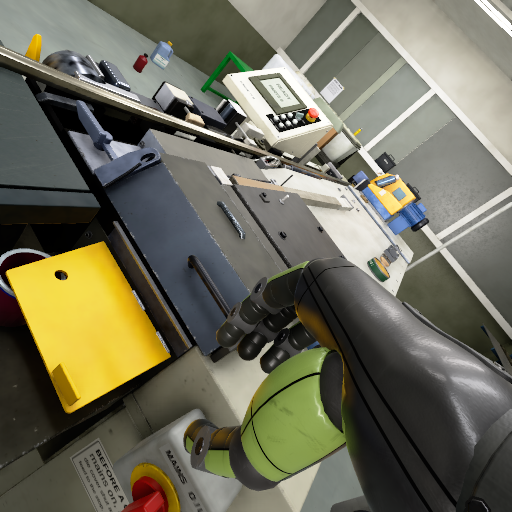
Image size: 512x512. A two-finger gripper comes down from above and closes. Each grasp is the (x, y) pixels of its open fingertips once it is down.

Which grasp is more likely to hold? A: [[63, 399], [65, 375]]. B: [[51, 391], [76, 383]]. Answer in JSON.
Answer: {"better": "B", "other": "too_narrow"}

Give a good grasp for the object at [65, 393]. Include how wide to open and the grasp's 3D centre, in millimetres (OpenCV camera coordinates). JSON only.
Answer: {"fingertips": [[48, 395], [78, 380]], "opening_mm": 27, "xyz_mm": [-167, 114, 281]}

